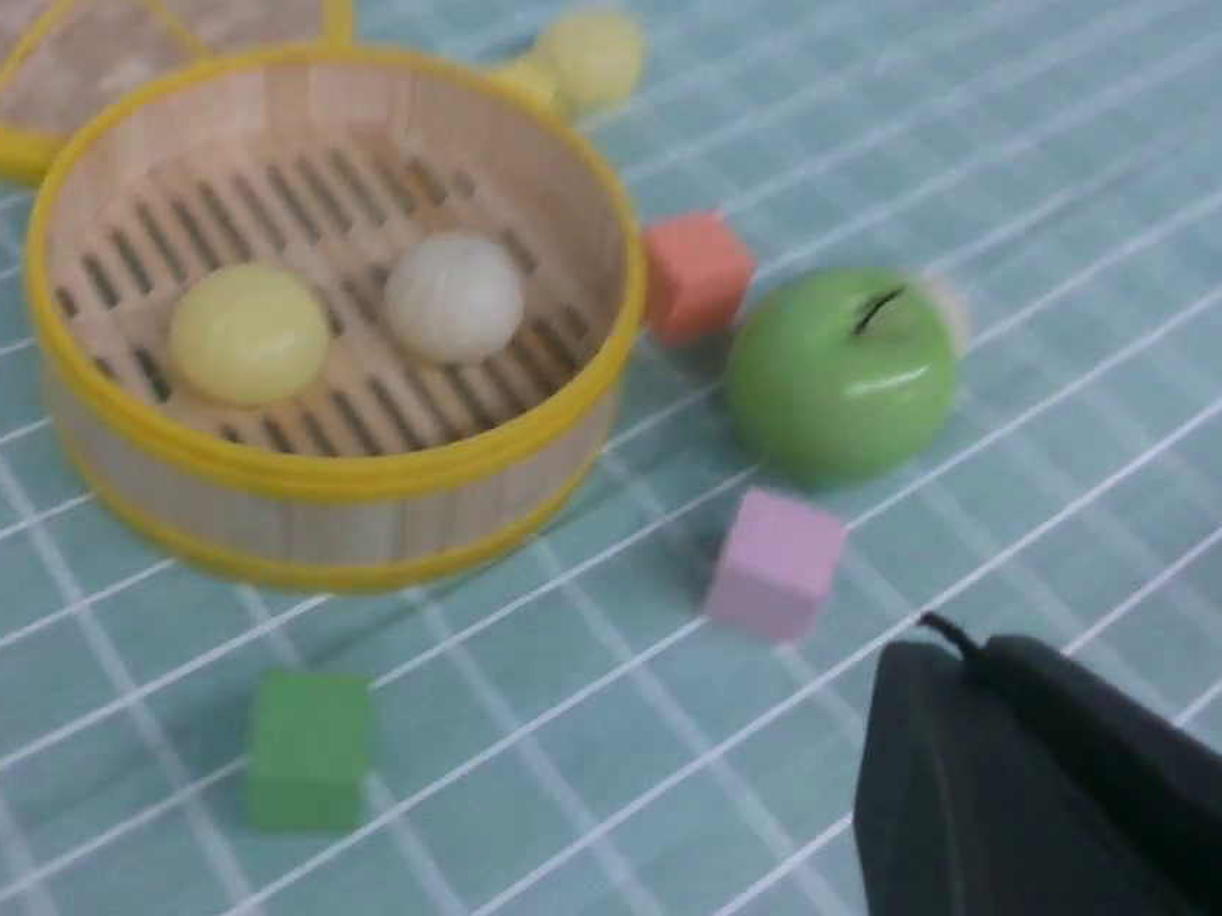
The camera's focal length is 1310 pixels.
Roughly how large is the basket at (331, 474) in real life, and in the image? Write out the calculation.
Real span ≈ 20.0 cm
Edge pixels: (39, 345), (643, 294)
Span in pixels = √((643 - 39)² + (345 - 294)²) = 606 px
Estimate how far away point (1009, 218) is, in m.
0.648
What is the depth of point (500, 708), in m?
0.419
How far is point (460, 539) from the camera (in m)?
0.435
